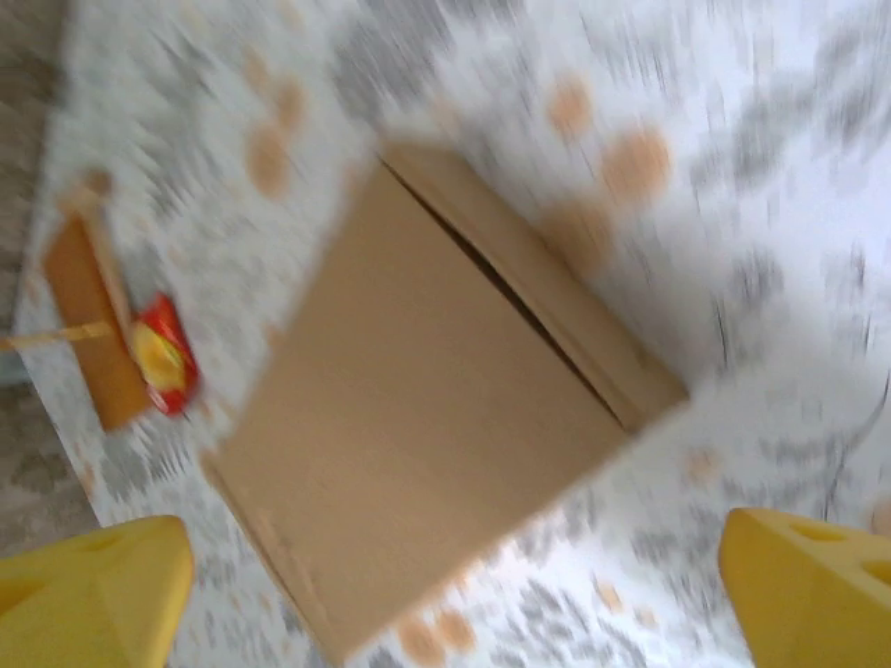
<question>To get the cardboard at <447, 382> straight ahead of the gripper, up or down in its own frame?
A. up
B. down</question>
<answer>B</answer>
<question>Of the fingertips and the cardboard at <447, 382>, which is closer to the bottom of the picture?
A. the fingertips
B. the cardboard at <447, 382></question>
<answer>A</answer>
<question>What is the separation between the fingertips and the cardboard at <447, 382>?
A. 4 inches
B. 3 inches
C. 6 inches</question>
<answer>C</answer>
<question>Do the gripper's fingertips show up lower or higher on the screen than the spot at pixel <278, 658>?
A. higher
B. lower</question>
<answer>A</answer>
